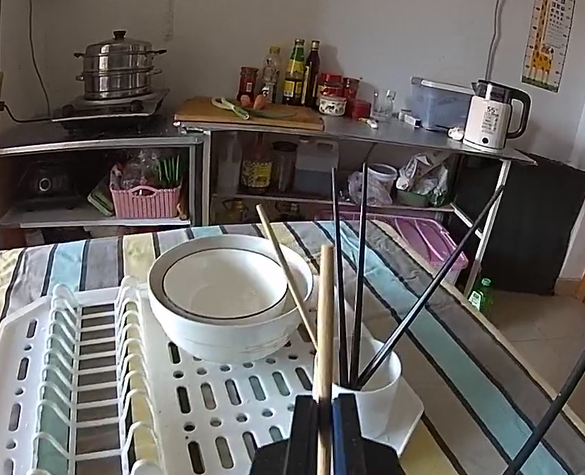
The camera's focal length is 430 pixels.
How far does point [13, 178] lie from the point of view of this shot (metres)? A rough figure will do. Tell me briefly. It's about 1.3 m away.
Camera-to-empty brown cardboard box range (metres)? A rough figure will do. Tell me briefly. I can't spot any empty brown cardboard box.
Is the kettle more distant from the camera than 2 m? no
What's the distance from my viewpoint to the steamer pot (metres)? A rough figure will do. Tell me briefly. Estimated at 1.2 m.
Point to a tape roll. I can't spot any tape roll.
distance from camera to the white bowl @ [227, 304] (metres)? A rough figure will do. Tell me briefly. I'd estimate 0.4 m.
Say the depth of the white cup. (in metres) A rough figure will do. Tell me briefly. 0.3 m, roughly.
